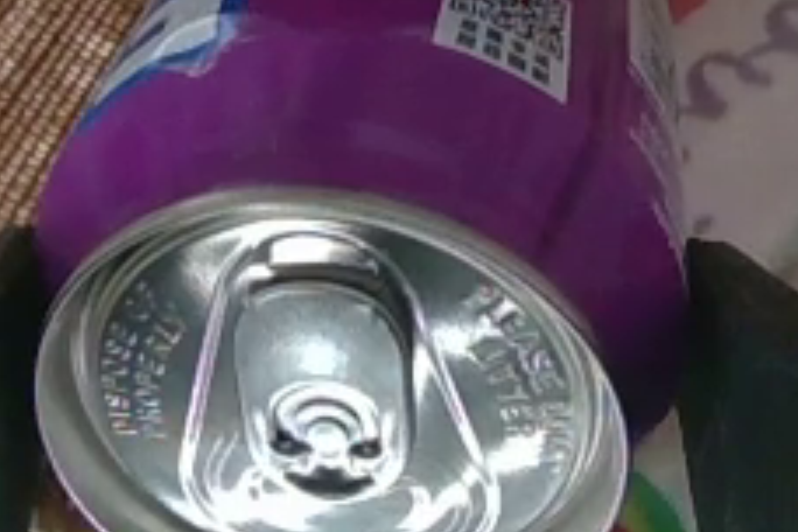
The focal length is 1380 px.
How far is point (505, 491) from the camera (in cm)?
12.7
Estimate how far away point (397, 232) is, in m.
0.11
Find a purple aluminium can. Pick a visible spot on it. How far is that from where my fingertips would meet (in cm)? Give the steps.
Where the fingertips would meet: at (381, 251), depth ≈ 14.9 cm
Purple aluminium can: at (365, 162), depth ≈ 11.4 cm
Ahead = object depth - fingertip depth = 11.4 - 14.9 = -3.5 cm
Right of the fingertips ≈ 0.0 cm
Down from the fingertips ≈ -1.2 cm
Straight-line distance = sqrt(ahead^2 + right^2 + down^2) = sqrt((-3.5)^2 + 0.0^2 + (-1.2)^2) = 3.7 cm
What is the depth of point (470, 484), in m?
0.13
